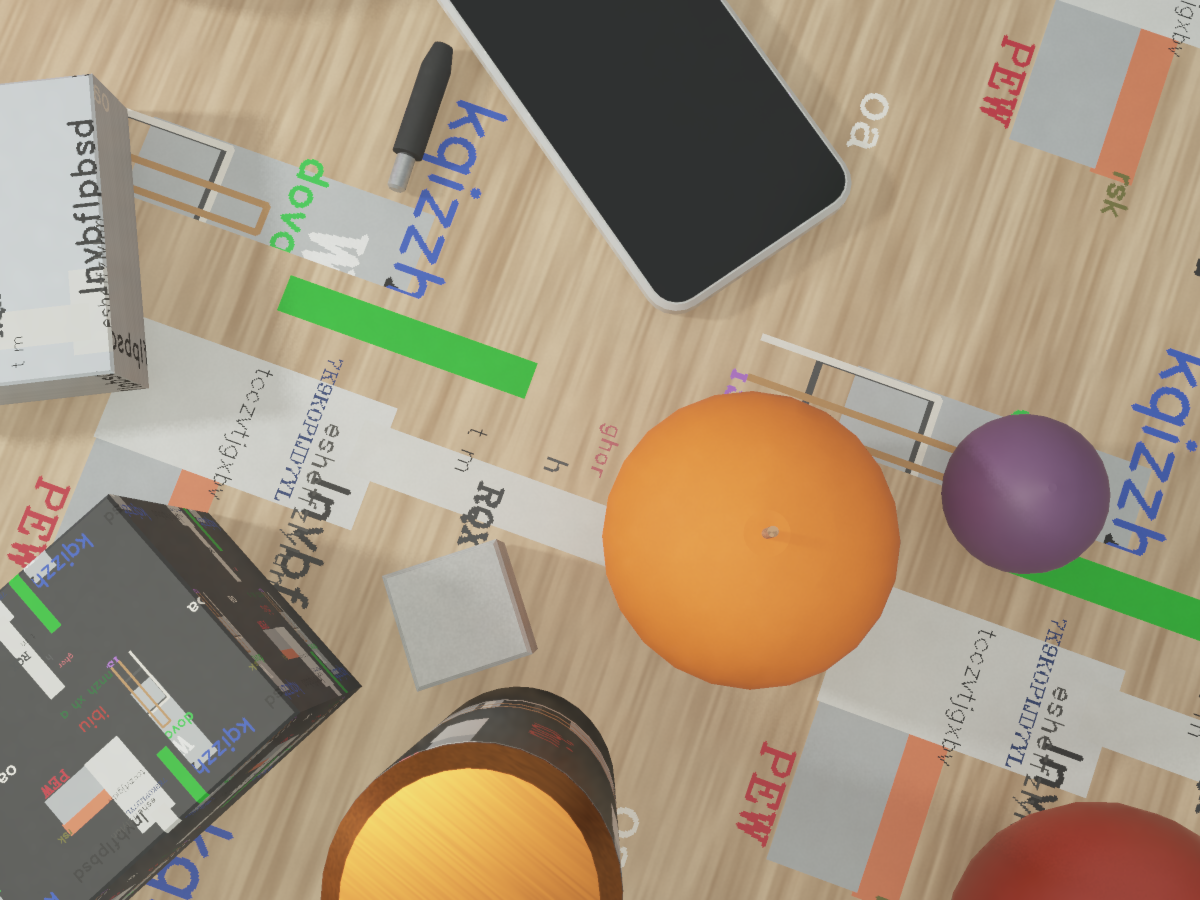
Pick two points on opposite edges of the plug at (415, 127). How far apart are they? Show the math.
True size ≈ 4.6 cm
Edges: (395, 191), (444, 43)
Size in pixels = sqrt((444 - 395)^2 + (191 - 43)^2) = 156 px
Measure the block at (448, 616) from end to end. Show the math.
True size ≈ 3.3 cm
Edges: (399, 633), (520, 594)
Size in pixels = sqrt((520 - 399)^2 + (633 - 594)^2) = 127 px
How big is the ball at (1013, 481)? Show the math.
True size ≈ 4.1 cm
Edges: (967, 435), (1083, 551)
Size in pixels = sqrt((1083 - 967)^2 + (551 - 435)^2) = 164 px
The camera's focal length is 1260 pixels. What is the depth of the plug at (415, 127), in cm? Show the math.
Distance from the camera = focal length * true size / size in pixels = 1260 * 4.6 / 156 = 37.2 cm
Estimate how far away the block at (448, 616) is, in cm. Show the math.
Distance from the camera = focal length * true size / size in pixels = 1260 * 3.3 / 127 = 32.7 cm
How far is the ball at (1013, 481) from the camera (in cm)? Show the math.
Distance from the camera = focal length * true size / size in pixels = 1260 * 4.1 / 164 = 31.5 cm
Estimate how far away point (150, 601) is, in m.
0.28
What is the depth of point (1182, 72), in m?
0.37
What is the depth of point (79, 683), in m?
0.28
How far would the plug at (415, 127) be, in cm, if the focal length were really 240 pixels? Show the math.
Distance from the camera = focal length * true size / size in pixels = 240 * 4.6 / 156 = 7.1 cm
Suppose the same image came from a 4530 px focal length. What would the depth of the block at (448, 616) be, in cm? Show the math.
Distance from the camera = focal length * true size / size in pixels = 4530 * 3.3 / 127 = 117.7 cm
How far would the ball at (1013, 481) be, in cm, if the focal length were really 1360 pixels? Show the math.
Distance from the camera = focal length * true size / size in pixels = 1360 * 4.1 / 164 = 34.0 cm
